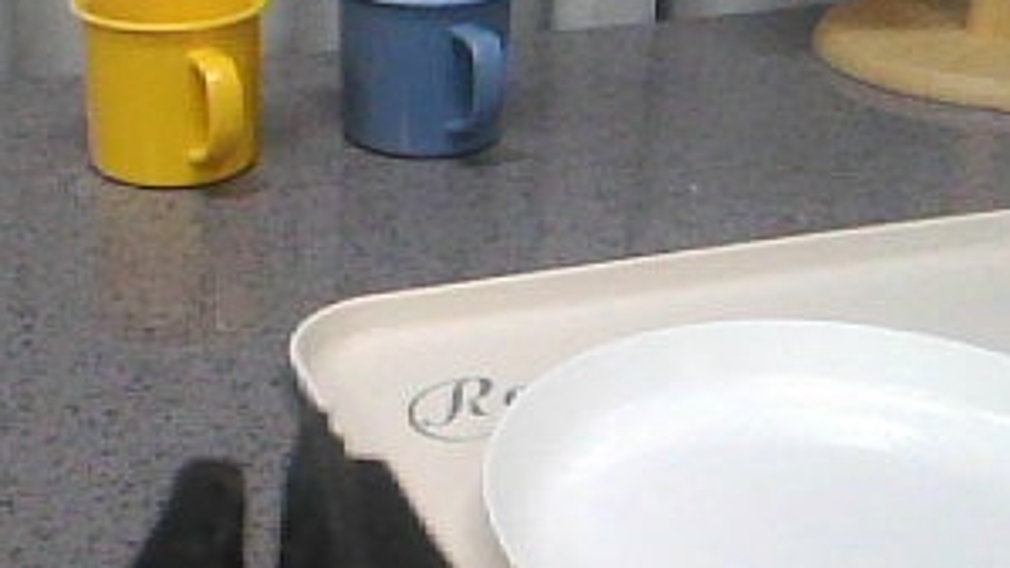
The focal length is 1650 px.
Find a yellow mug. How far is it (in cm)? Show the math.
Pixel: (173, 35)
Opposite edges: (86, 77), (258, 77)
Size in pixels = 258 - 86 = 172 px
True size ≈ 6.7 cm
Distance = focal length × true size / size in pixels = 1650 × 6.7 / 172 = 64.3 cm
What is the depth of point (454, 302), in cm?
52.9
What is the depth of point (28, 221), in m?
0.62
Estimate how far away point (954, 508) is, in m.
0.43
